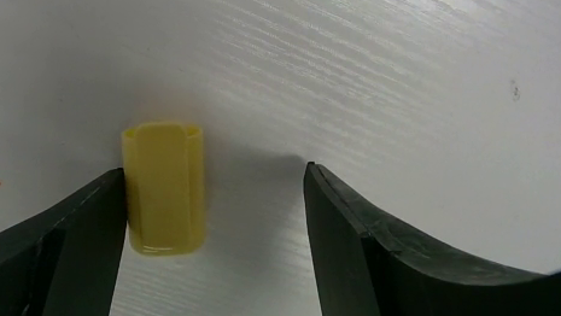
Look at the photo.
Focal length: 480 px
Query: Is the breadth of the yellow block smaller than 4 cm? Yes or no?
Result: yes
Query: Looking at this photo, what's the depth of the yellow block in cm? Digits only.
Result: 14.0
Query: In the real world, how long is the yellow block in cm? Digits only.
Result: 4.1
